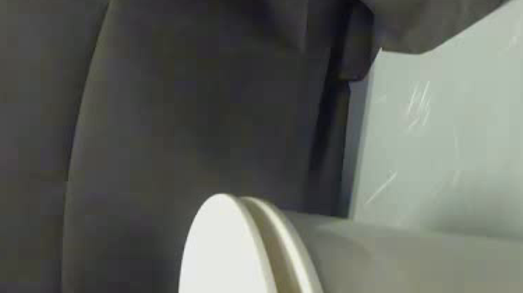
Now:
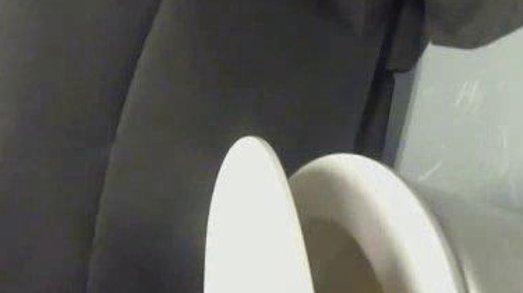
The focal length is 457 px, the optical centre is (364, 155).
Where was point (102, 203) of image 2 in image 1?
[67, 238]
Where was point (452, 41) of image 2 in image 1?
[400, 46]
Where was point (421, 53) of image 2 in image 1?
[373, 60]
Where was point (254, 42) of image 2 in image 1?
[196, 67]
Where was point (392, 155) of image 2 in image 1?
[351, 167]
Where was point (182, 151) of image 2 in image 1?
[135, 182]
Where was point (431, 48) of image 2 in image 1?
[382, 54]
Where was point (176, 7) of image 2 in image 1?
[115, 40]
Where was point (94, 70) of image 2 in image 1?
[42, 110]
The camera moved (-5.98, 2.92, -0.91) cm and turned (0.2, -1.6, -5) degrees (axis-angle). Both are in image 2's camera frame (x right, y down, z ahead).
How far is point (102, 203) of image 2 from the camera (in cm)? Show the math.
Match in image 1: (67, 238)
Lens distortion: too large to triangulate
Estimated depth ~ 63.8 cm
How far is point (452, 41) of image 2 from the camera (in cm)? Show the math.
Match in image 1: (400, 46)
Lens distortion: too large to triangulate
Estimated depth ~ 86.3 cm
